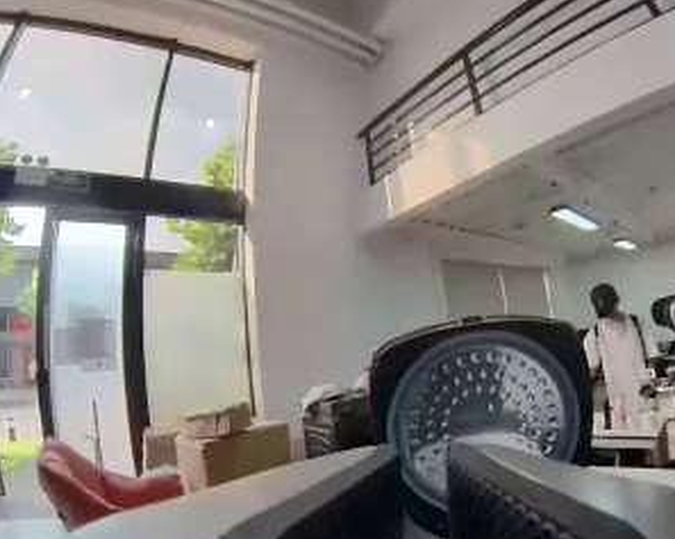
Query: Which one is deeper in the image, the lid located at [485, 396] or the spot at pixel [432, 130]? Reply in plain English.
Result: The spot at pixel [432, 130], by depth.
Query: Depth to the spot at pixel [537, 80], please. Reply in plain English.
Result: 1.96 m from the camera.
Query: From this vantage point, how far off is the spot at pixel [548, 369]? Reply in plain English.
Result: I'd estimate 0.33 m.
